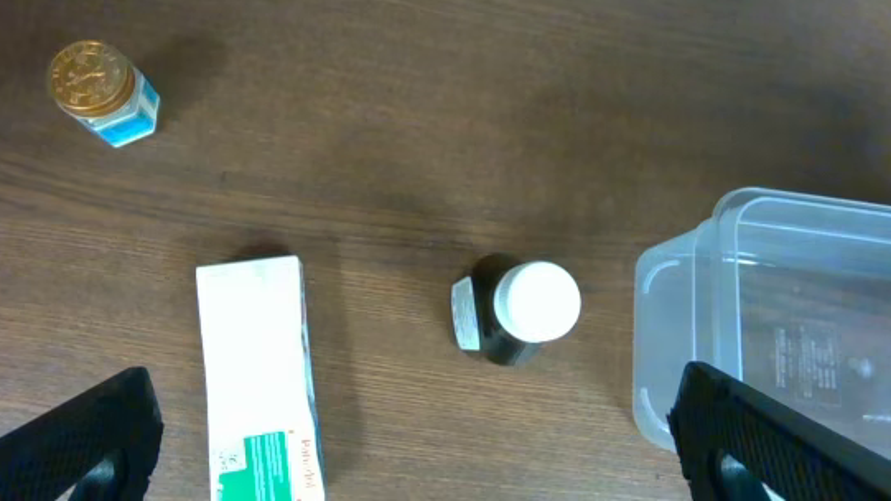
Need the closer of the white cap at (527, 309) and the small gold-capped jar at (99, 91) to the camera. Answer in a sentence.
Comparing the white cap at (527, 309) with the small gold-capped jar at (99, 91), the nearer to the camera is the white cap.
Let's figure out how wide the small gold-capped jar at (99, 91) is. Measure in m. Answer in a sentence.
From the image, the width of the small gold-capped jar at (99, 91) is estimated at 0.041 m.
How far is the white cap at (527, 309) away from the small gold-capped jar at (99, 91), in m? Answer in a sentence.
The segment joining the white cap at (527, 309) and the small gold-capped jar at (99, 91) has a length of 0.232 m.
